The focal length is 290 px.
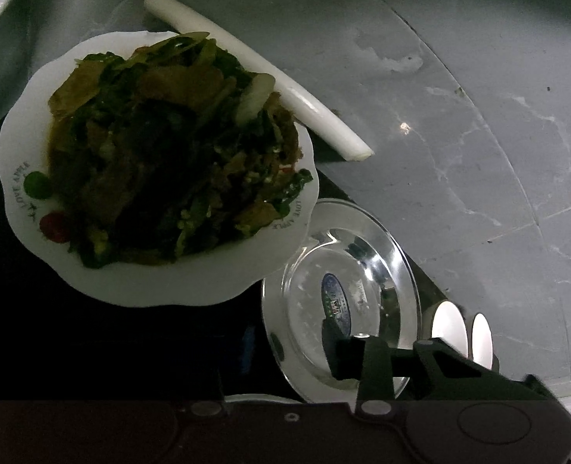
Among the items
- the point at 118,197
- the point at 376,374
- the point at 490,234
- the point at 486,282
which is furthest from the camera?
the point at 486,282

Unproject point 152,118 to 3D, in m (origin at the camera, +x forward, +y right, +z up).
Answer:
(0.108, -0.057, 0.049)

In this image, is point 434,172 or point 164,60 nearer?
point 164,60

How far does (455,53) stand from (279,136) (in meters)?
0.133

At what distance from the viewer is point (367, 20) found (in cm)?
14.9

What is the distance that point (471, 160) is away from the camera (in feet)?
0.632

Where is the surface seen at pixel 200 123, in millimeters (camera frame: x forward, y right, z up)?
(116, -37, 47)

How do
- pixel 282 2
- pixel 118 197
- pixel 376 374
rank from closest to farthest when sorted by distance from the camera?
pixel 376 374
pixel 118 197
pixel 282 2

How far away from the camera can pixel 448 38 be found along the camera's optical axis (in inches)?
5.31

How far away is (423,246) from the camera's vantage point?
0.924 ft

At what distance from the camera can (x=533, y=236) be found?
0.682 ft

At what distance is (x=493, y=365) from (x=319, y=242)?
42.1 cm

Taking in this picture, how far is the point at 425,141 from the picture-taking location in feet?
0.656

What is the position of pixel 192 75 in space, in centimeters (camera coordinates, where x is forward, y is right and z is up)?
(10.7, -4.0, 6.8)

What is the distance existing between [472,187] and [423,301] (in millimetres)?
136

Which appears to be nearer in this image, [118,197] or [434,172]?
[118,197]

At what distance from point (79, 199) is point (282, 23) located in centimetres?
17.3

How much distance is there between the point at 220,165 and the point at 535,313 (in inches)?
16.84

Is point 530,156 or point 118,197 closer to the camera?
point 118,197

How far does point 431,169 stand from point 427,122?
1.75 inches

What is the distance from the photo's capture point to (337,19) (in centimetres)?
15.5

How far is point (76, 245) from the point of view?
0.100 metres

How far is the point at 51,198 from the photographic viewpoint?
0.335ft
